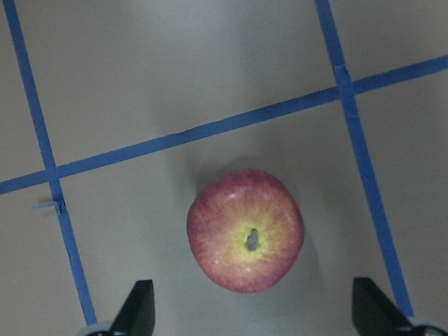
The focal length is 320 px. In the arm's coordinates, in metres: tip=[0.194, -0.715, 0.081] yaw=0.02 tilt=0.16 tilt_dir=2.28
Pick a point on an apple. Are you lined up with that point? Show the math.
Apple: at (245, 223)
Going straight down, the gripper lands at: (253, 260)
Offset right in the image ≈ -0.005 m
Offset up in the image ≈ 0.024 m
Image right, in the arm's axes = (cos(yaw), sin(yaw)) = (cos(0.02), sin(0.02)) = (1.000, 0.020)
Image up, in the arm's axes = (-sin(yaw), cos(yaw)) = (-0.020, 1.000)
Move = offset right × image right + offset up × image up = -0.005 × (1.000, 0.020) + 0.024 × (-0.020, 1.000) = (-0.005, 0.024) m
Target = tip + move = (0.194, -0.715) + (-0.005, 0.024) = (0.189, -0.691) m
Length of the move = √((-0.005)² + 0.024²) = 0.025 m
Lined up (within 0.02 m)? 0.025 ≥ 0.02, so no
